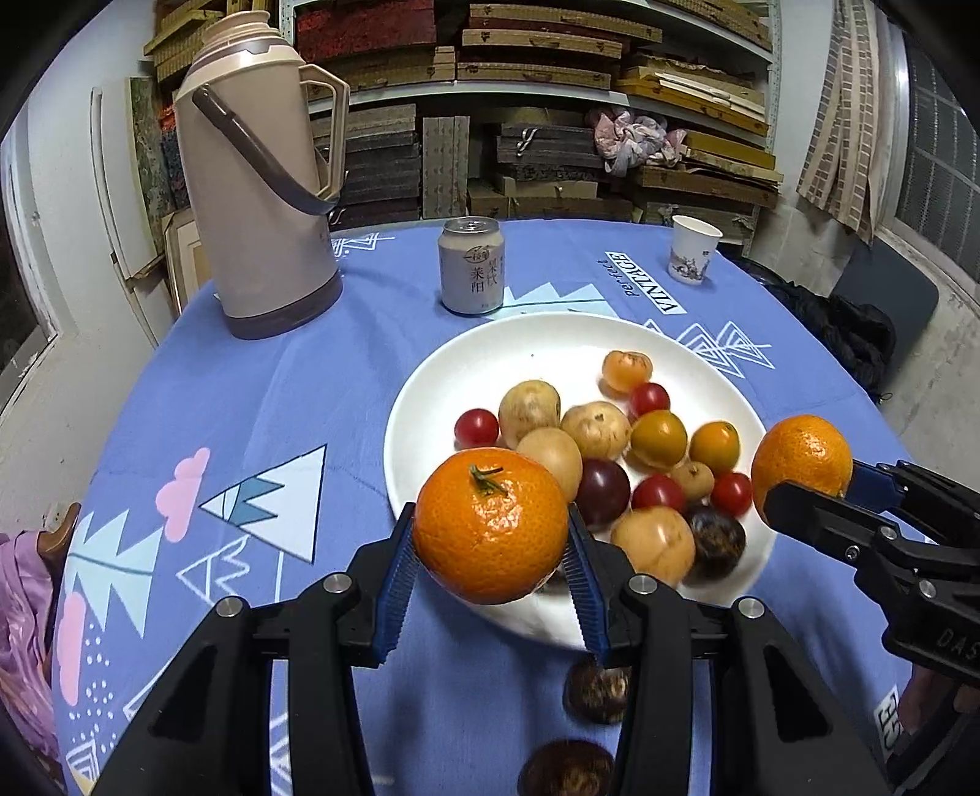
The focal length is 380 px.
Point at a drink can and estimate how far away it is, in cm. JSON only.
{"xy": [471, 241], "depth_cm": 31.7}
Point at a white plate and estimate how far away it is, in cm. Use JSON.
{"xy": [563, 349], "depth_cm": 30.7}
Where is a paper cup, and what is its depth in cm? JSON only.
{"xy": [696, 239], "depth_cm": 39.7}
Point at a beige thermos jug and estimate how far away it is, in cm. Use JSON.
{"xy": [263, 191], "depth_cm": 25.8}
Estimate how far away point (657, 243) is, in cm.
54.5
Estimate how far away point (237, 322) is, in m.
0.35
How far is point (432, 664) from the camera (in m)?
0.16
